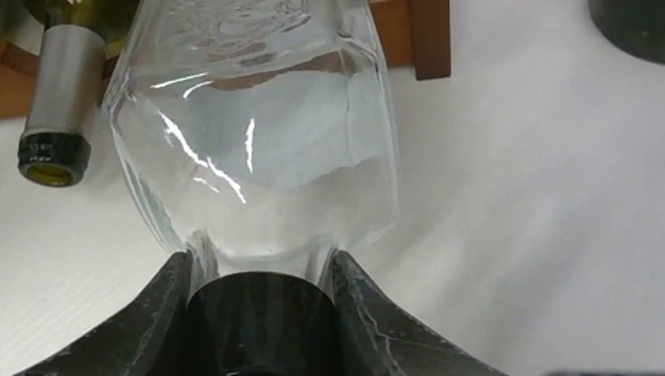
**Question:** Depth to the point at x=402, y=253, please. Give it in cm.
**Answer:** 23.6

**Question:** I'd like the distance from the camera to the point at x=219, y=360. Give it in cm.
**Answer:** 10.4

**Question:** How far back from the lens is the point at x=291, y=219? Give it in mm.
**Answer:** 135

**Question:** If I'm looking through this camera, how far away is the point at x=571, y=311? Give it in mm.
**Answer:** 215

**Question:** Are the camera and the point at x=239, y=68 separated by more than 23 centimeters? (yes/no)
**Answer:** no

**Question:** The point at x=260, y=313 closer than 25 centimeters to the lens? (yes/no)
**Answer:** yes

